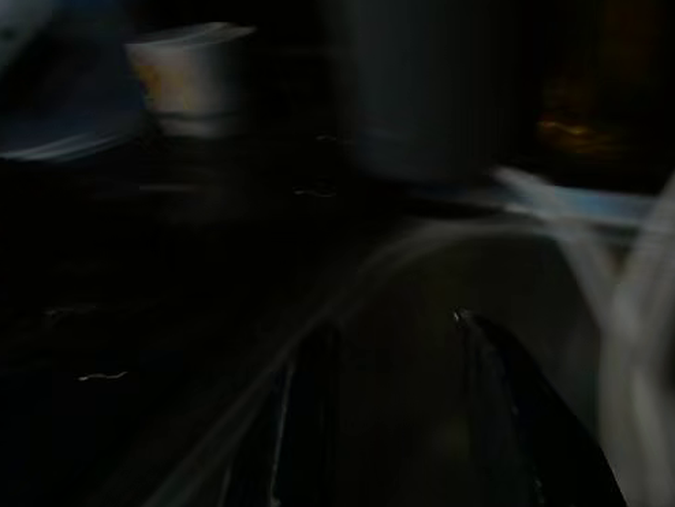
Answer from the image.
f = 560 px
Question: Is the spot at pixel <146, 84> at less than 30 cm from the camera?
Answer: No.

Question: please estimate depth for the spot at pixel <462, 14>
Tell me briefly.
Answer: Somewhere near 28.5 cm.

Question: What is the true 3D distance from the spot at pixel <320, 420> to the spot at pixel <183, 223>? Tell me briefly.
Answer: Looks like 27.2 cm.

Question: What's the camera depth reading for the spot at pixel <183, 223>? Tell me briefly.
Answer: Looks like 33.0 cm.

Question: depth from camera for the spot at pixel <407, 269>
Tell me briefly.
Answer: Approximately 33.2 cm.

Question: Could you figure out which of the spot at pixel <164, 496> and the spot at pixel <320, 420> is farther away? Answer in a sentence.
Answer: That would be the spot at pixel <164, 496>.

